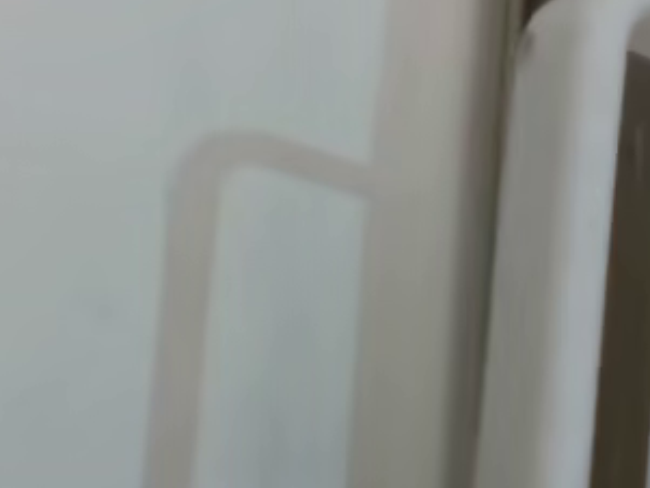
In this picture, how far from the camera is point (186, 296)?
Looks like 0.146 metres.
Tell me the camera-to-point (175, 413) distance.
0.144 metres, roughly.
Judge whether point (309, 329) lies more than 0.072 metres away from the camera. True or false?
true
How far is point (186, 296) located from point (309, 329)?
It comes to 0.017 metres.
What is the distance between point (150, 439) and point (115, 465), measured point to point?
It's about 0.005 metres.
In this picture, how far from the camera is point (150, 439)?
Its depth is about 0.142 metres.
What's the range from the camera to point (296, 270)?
That's 0.155 metres.
